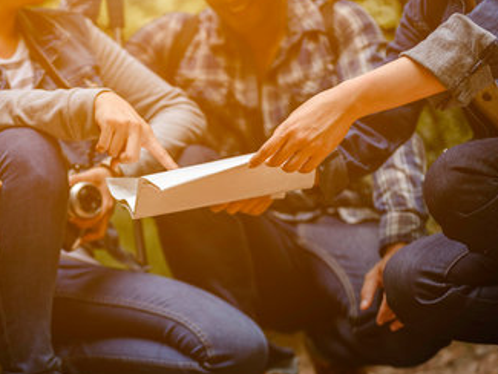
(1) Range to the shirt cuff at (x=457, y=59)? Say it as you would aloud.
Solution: one hundred twenty centimetres
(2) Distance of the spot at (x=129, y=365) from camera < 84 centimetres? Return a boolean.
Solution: false
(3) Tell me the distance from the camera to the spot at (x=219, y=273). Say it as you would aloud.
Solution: one hundred sixty-three centimetres
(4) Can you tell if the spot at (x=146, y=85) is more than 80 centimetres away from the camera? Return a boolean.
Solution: true
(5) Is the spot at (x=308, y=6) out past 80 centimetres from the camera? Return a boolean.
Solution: true
